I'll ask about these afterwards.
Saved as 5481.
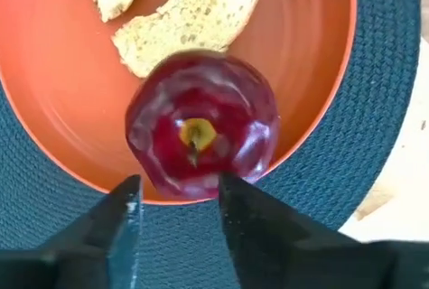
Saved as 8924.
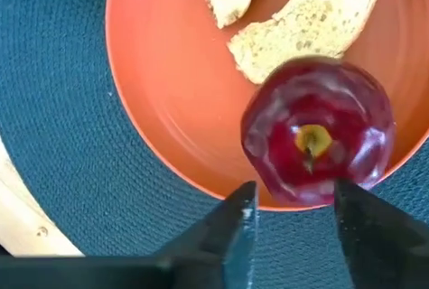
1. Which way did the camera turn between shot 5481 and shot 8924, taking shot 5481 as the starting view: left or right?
left
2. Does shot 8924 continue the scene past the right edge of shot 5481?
no
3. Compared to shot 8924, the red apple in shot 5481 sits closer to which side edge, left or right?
left
